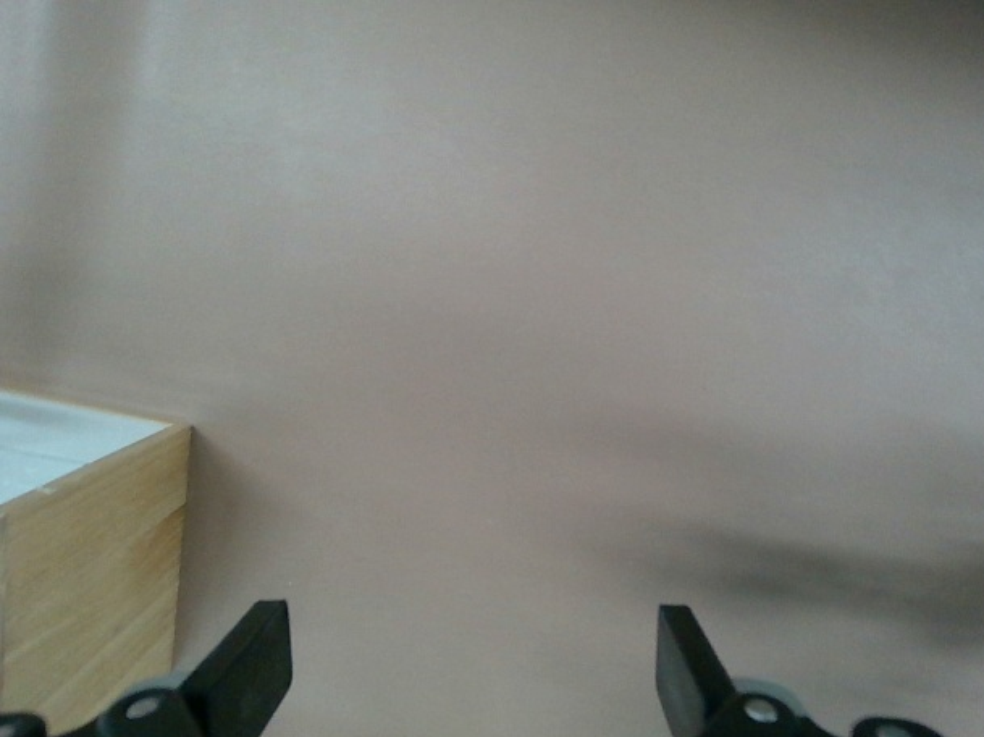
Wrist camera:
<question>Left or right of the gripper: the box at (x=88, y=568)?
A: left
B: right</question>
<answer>A</answer>
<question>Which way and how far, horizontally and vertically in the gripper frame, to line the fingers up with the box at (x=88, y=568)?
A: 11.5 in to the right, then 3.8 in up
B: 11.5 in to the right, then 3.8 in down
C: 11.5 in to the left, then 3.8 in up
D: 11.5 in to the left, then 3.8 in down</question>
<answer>D</answer>
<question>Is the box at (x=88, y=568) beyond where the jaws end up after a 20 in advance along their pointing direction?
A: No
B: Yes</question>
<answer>A</answer>
